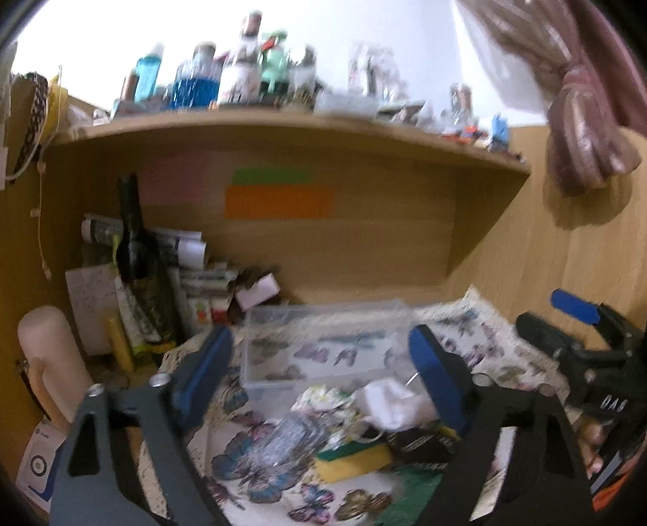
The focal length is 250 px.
Tell me the distance from the viewpoint to the point at (x=359, y=419).
Maybe 23.6 cm.
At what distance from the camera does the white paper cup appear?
I can't tell, because I don't see any white paper cup.
Can the camera see the dark bottle right now? (Y/N)
Y
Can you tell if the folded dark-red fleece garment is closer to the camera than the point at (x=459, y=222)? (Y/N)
I don't see any folded dark-red fleece garment in this image.
